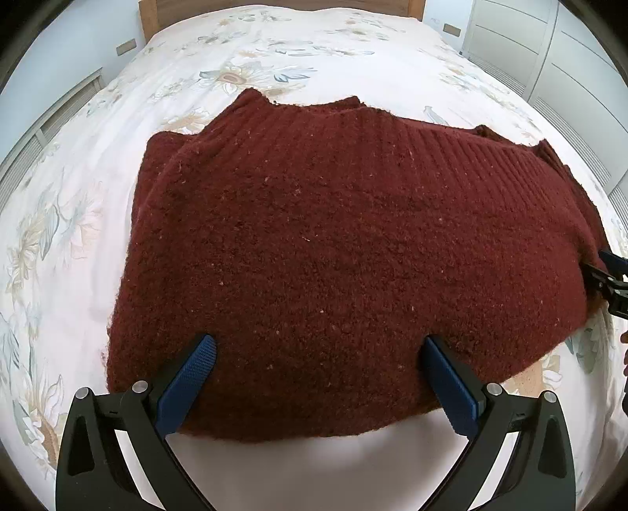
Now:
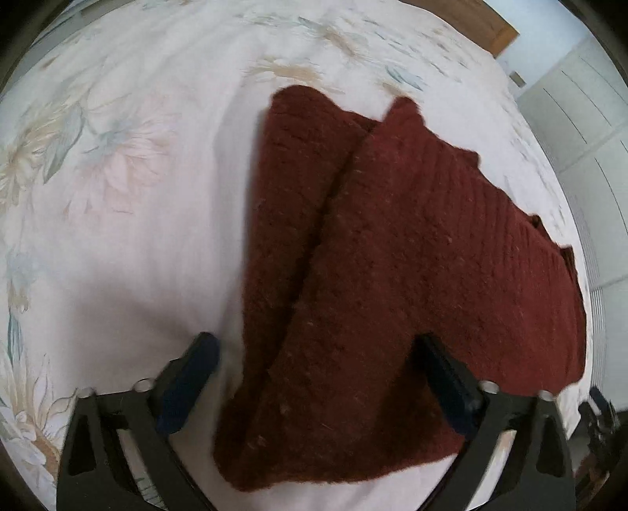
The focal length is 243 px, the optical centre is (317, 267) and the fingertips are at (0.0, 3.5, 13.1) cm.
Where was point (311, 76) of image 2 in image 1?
[192, 119]
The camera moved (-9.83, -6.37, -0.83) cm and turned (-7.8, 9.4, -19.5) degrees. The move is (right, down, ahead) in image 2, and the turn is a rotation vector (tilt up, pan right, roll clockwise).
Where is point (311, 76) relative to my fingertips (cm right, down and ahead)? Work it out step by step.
Same point in image 1: (192, 119)
Lens distortion: too large to triangulate
Depth ≈ 18.3 cm
Right of the camera ≈ -0.7 cm
Down from the camera ≈ -18.7 cm
Offset = (right, down, depth) − fingertips = (-0.7, -18.7, 18.3) − (0.0, 3.5, 13.1) = (-0.7, -22.2, 5.2) cm
Between the fingers? no
